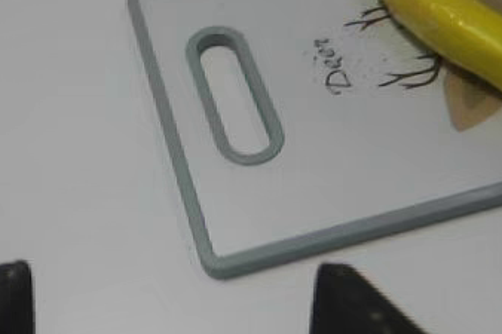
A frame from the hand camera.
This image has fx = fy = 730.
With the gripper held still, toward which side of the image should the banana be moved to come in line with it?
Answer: left
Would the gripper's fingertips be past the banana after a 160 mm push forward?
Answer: no
